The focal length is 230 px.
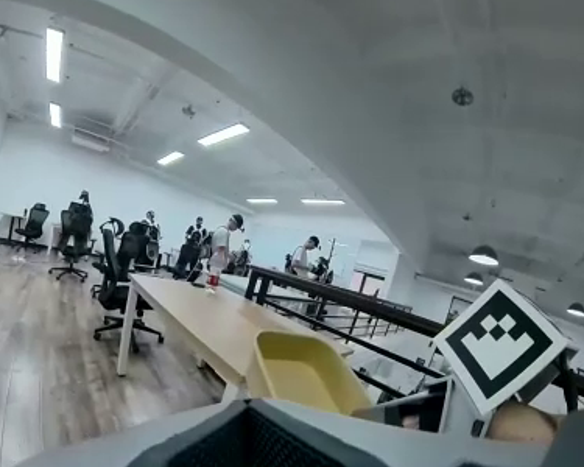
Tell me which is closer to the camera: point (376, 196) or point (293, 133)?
point (293, 133)

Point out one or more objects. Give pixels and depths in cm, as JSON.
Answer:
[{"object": "container", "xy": [306, 369], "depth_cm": 26.6}]

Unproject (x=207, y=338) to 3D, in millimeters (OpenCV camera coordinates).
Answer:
(-277, 350, 696)

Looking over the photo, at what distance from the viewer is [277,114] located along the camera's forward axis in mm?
1786

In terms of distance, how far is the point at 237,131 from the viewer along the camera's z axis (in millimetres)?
3469

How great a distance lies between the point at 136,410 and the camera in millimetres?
925

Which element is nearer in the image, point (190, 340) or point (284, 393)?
point (284, 393)

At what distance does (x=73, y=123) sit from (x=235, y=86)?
17.584 feet

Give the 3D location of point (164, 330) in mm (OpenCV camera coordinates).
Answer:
(-1430, 1074, 2227)

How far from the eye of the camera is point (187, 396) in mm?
1267

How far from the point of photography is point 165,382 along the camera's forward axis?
1.325 meters

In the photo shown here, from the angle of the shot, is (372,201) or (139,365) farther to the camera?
(372,201)

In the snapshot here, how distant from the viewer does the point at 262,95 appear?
5.289 ft

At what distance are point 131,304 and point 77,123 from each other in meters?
5.632

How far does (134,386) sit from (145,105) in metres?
4.811

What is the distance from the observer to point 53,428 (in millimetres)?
504

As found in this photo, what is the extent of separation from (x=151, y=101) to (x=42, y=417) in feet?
16.354

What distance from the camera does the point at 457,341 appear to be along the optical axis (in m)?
0.140
